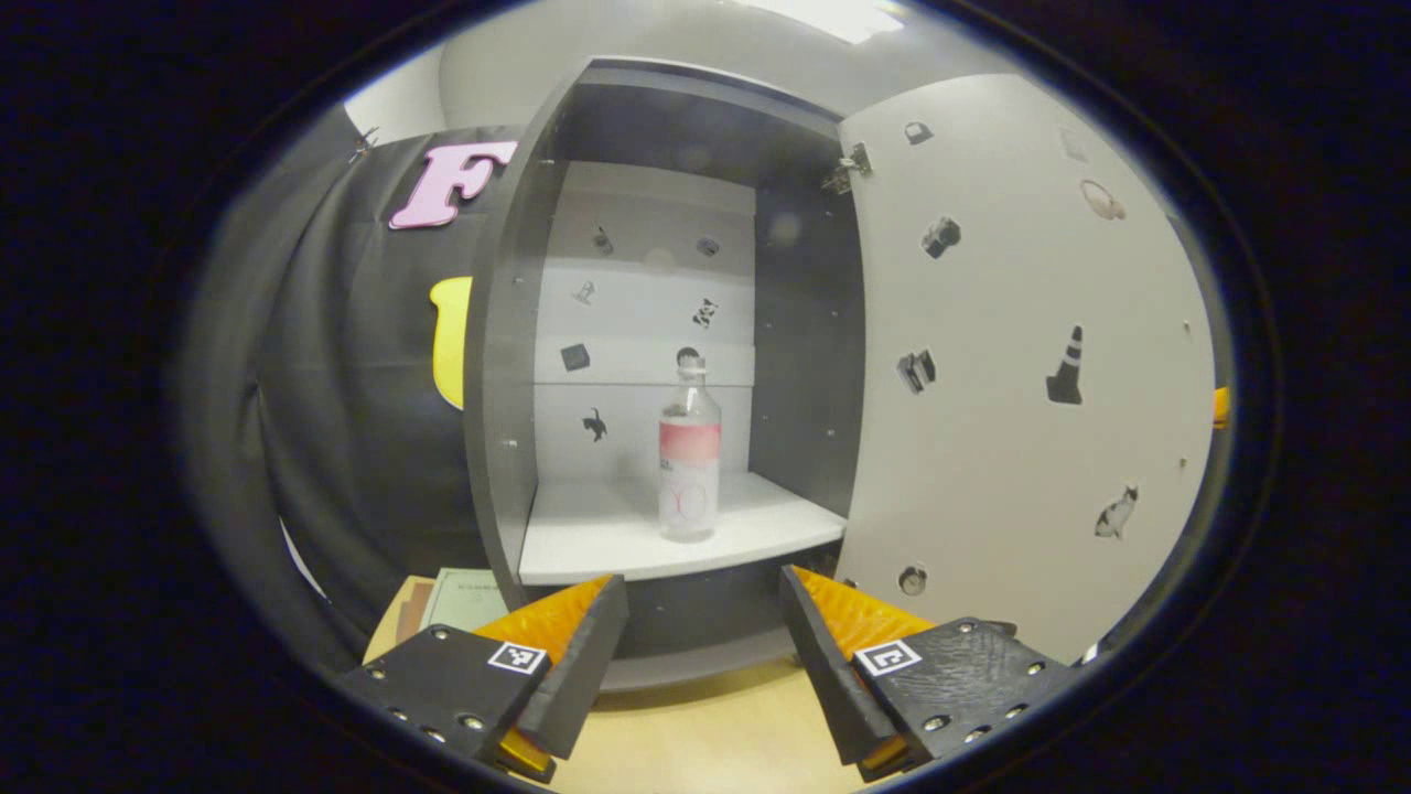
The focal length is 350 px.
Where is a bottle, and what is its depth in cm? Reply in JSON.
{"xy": [688, 497], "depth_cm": 32.3}
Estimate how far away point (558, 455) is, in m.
0.482
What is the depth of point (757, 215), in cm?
55.2
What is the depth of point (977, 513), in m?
0.204
